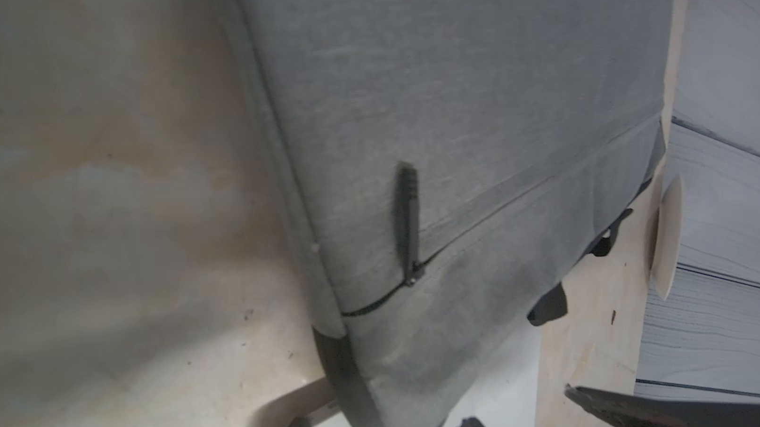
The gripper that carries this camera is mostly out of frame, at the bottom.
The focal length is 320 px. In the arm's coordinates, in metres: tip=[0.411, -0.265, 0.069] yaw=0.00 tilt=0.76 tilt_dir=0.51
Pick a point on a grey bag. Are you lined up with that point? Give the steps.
Grey bag: at (461, 72)
Spot straight below the gripper: (300, 359)
Offset right in the image ≈ 0.035 m
Offset up in the image ≈ 0.099 m
Image right, in the arm's axes = (cos(yaw), sin(yaw)) = (cos(0.00), sin(0.00)) = (1.000, 0.000)
Image up, in the arm's axes = (-sin(yaw), cos(yaw)) = (0.000, 1.000)
Move = offset right · image right + offset up · image up = 0.035 · (1.000, 0.000) + 0.099 · (0.000, 1.000) = (0.035, 0.099) m
Goal = tip + move = (0.411, -0.265) + (0.035, 0.099) = (0.446, -0.166) m
Distance to move = √(0.035² + 0.099²) = 0.105 m
Lined up (within 0.02 m)? 0.105 ≥ 0.02, so no
